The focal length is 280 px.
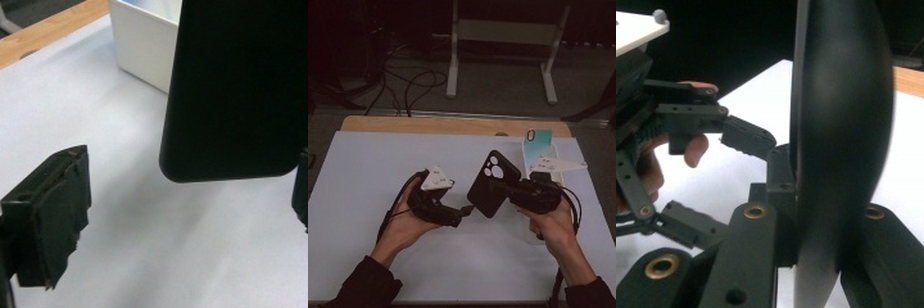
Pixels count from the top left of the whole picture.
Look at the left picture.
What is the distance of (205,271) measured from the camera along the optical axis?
214 millimetres

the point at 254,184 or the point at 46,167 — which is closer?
the point at 46,167

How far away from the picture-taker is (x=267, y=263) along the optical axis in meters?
0.219

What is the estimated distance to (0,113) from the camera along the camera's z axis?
316 mm

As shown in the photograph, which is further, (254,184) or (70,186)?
(254,184)

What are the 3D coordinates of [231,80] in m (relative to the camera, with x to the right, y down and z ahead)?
(0.030, -0.028, 0.106)

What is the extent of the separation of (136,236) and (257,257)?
0.328 ft

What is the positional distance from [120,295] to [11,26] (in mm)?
1794

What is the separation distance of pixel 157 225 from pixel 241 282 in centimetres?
8.0

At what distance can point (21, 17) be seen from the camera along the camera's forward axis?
1.736m

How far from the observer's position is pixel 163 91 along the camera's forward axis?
13.39 inches

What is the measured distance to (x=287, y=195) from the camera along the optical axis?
258mm

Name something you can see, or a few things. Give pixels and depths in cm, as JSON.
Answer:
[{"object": "box", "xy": [145, 44], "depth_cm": 30.4}]

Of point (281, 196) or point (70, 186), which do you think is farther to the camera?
point (281, 196)

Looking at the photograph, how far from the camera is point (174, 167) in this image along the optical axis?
12.8cm

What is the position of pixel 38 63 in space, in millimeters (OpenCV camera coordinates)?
(-152, -120, 376)

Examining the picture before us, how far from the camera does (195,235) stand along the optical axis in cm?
23.2

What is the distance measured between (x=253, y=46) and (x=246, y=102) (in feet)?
0.074
